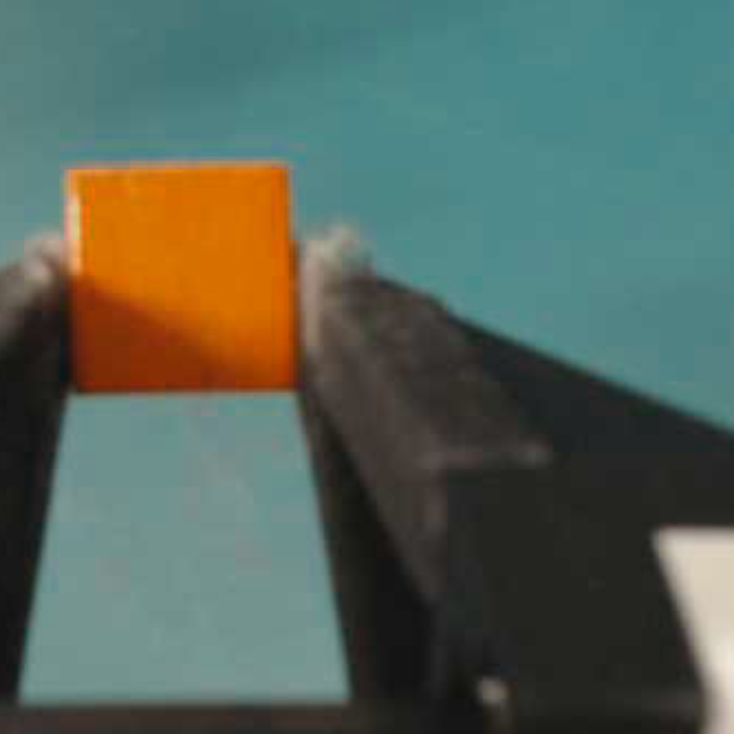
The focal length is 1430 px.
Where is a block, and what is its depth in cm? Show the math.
Location: (181, 274)
Edge pixels: (179, 163), (183, 390)
Size in pixels = sqrt((183 - 179)^2 + (390 - 163)^2) = 227 px
True size ≈ 2.4 cm
Depth = focal length * true size / size in pixels = 1430 * 2.4 / 227 = 15.1 cm
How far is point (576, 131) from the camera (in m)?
0.298
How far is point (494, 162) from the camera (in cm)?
29.7
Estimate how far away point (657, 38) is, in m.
0.301
